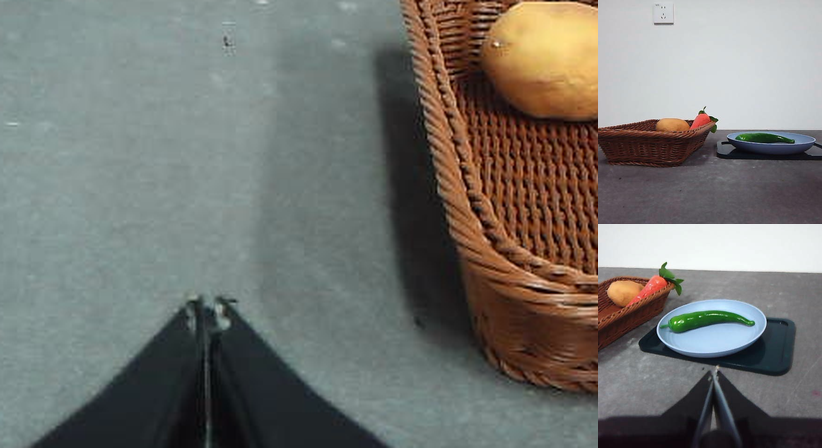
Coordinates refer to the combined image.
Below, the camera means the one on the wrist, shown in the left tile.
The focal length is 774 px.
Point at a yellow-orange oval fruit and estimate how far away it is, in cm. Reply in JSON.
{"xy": [566, 62], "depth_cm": 38.1}
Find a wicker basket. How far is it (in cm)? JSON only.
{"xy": [537, 322], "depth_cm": 24.9}
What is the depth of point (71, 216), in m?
0.33
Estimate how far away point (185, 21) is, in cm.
51.9
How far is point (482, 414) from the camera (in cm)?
26.4
